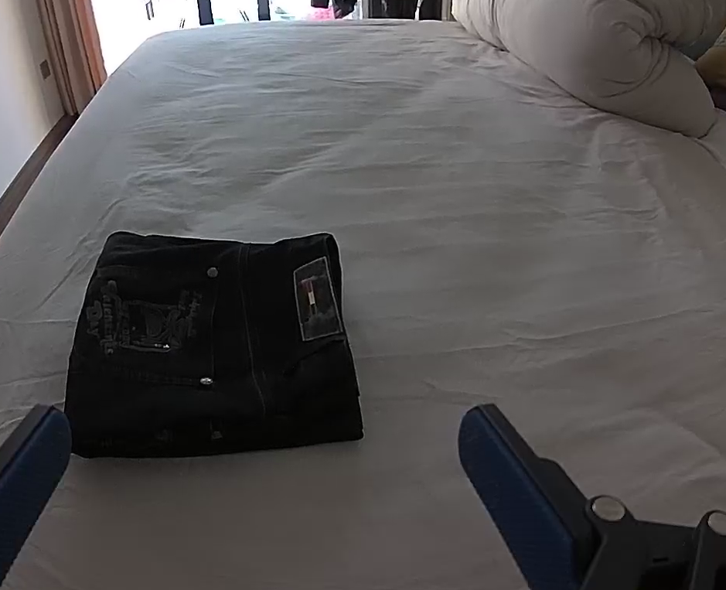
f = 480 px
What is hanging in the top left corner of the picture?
An orange-brown curtain
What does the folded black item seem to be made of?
It seems to be made of dark denim.
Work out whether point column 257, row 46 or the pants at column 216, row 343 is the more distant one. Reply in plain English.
Measured from the camera, the farther of point column 257, row 46 and the pants at column 216, row 343 is point column 257, row 46.
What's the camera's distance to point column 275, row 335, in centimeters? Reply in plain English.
The camera is separated from point column 275, row 335 by 43.9 cm.
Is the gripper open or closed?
The gripper is open.
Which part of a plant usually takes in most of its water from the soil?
The roots take in most of a plant's water from the soil.
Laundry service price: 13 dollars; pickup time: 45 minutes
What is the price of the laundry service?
The laundry service costs 13 dollars.
